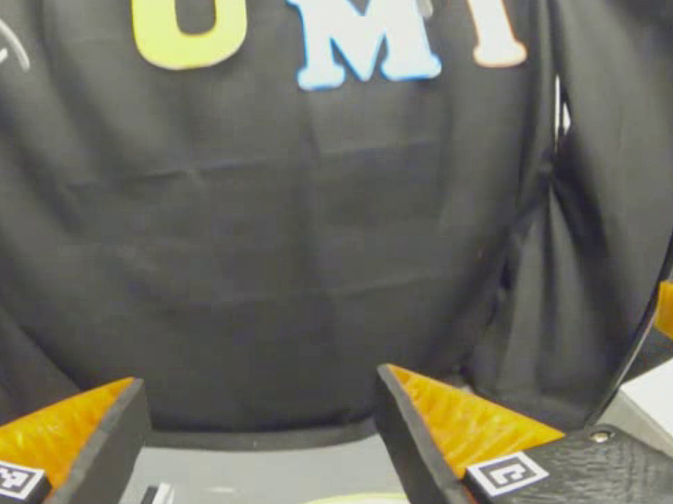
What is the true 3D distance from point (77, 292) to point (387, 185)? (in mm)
873

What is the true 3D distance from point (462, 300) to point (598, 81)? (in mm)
838

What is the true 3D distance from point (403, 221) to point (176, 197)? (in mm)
592

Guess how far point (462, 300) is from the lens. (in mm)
1340

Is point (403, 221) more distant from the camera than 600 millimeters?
yes

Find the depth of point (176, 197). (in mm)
996

